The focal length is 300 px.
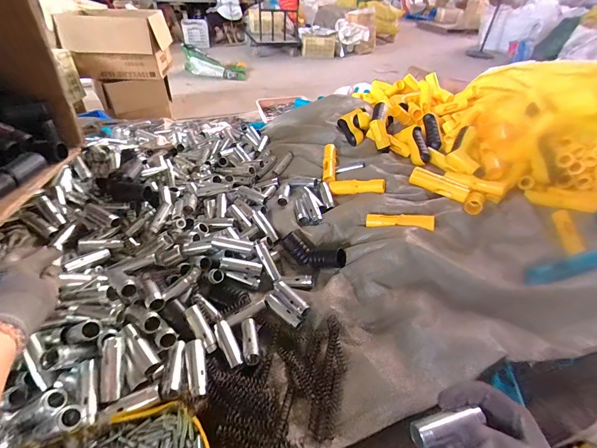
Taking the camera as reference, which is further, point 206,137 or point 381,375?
point 206,137

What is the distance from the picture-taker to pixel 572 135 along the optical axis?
1.084 m

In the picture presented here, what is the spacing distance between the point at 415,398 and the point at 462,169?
1.929 feet

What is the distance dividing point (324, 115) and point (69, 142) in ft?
2.111

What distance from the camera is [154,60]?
6.674 feet

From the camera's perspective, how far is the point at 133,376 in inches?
14.99

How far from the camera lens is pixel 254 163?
0.755 m

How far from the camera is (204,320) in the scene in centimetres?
43.5

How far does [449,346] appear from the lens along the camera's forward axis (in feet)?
1.350

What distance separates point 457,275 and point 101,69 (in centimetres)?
243.8

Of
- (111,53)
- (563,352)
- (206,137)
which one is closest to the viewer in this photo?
(563,352)

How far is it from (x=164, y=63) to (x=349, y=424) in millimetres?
2417

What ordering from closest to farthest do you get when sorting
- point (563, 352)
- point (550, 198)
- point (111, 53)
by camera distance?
point (563, 352) < point (550, 198) < point (111, 53)

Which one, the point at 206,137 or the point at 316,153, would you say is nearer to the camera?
the point at 316,153

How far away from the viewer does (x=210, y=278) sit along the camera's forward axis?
1.658 ft

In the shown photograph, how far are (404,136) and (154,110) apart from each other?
2.076m

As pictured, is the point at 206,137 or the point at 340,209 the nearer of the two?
the point at 340,209

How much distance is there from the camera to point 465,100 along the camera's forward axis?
85.8cm

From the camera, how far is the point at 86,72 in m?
1.983

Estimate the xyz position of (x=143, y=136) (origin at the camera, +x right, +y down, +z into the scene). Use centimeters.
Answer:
(-47.1, -26.6, 92.4)

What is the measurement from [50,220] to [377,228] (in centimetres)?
60.2

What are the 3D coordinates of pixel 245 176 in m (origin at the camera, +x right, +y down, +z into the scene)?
(-0.129, -0.115, 0.743)

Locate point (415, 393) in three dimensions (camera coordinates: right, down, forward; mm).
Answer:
(149, 214, 386)
